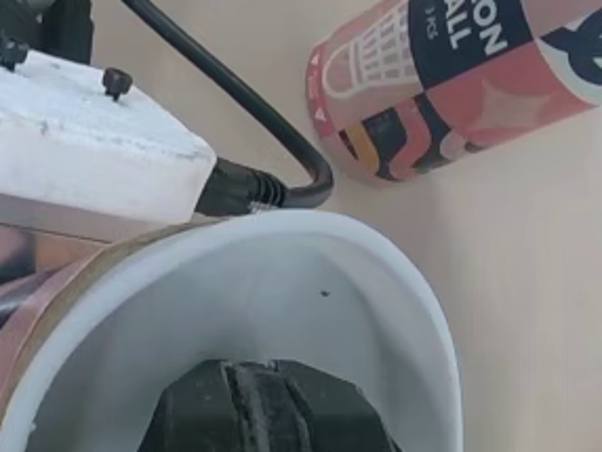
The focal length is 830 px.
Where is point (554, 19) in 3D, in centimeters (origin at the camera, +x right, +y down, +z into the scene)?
(7.3, -6.0, 26.5)

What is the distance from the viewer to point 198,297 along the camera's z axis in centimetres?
9.2

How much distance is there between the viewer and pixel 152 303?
8.9cm

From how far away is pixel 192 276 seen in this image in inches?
3.49

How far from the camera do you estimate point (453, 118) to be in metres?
0.300

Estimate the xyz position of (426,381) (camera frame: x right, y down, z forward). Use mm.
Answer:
(15, 19, 105)

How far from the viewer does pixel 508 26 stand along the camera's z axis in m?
0.274

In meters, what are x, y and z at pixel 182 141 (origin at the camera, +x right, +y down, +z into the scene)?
(-0.020, -0.014, 0.137)

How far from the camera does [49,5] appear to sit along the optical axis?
19.1cm

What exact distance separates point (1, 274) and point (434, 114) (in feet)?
0.663

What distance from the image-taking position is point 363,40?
0.316 metres

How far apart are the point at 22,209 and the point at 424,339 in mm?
61

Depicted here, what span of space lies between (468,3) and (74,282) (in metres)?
0.226

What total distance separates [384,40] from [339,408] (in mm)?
242

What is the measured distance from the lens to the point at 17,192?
0.388ft

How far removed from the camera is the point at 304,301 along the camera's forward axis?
99 mm

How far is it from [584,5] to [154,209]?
173mm
